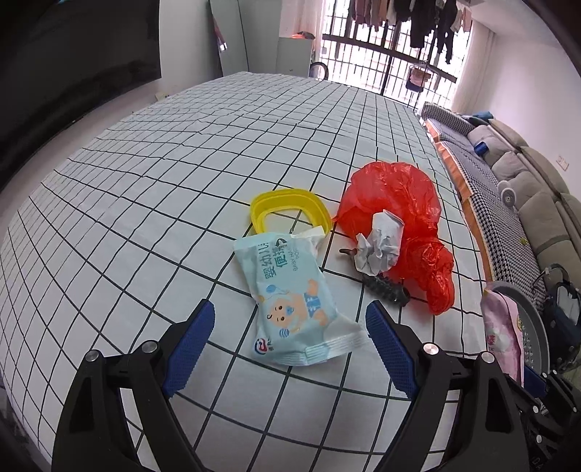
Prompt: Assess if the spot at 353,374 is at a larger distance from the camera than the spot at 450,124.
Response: No

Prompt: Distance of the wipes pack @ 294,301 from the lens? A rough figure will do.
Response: 12 cm

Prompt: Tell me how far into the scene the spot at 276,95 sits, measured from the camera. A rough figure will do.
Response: 52 cm

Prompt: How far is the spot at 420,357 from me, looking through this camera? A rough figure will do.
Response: 7 cm

